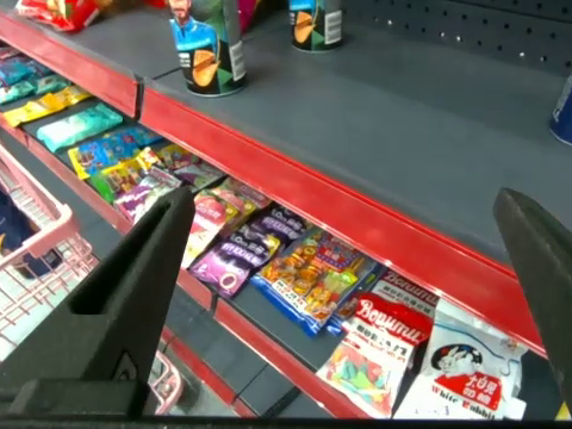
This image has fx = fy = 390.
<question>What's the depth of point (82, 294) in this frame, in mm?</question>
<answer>about 86 mm</answer>
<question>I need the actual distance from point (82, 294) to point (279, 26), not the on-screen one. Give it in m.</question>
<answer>about 0.55 m</answer>
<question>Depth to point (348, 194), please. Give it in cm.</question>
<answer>about 29 cm</answer>
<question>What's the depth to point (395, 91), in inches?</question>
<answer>about 16 in</answer>
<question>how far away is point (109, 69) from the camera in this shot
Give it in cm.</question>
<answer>about 48 cm</answer>
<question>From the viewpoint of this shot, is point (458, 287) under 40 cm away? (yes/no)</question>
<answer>yes</answer>
